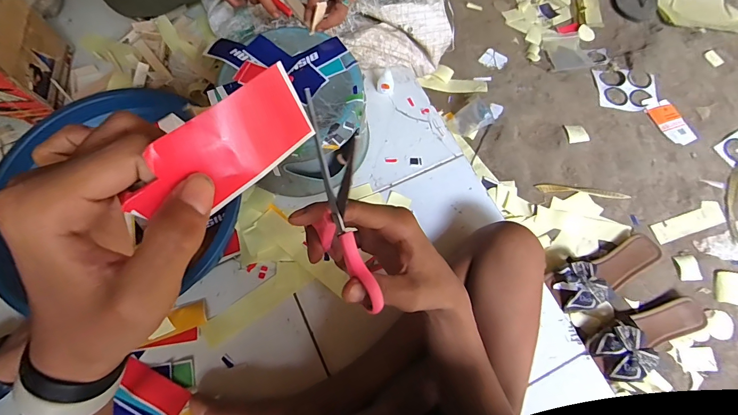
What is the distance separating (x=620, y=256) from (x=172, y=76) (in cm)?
93.0

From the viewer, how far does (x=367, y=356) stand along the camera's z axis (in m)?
0.60

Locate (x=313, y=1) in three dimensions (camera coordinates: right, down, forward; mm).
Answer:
(-89, -330, 586)

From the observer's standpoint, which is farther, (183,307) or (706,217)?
(706,217)

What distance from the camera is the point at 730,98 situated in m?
0.88

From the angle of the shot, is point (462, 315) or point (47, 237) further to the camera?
point (462, 315)

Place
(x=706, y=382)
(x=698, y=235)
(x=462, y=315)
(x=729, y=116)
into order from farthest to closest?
(x=729, y=116), (x=698, y=235), (x=706, y=382), (x=462, y=315)

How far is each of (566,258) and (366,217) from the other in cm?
64.0

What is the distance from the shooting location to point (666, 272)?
29.01 inches

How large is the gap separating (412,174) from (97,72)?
67.3cm

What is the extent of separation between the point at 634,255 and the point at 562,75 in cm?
48.5

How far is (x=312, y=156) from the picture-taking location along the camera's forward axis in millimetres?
547

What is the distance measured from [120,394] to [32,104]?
0.53 m

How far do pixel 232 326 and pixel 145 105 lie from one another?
38.6cm

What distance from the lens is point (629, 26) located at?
3.279 feet

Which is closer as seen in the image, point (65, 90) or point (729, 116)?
point (65, 90)

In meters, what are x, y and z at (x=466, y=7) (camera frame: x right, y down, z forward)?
(0.266, -0.546, 1.002)

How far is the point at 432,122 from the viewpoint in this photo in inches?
28.92

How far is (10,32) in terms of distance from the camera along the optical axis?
60.5 centimetres

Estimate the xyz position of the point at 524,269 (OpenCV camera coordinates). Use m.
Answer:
(0.229, 0.091, 0.538)

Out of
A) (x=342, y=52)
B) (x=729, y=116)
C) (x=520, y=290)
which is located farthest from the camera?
(x=729, y=116)

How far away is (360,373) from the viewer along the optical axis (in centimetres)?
58.9

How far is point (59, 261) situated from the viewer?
149mm
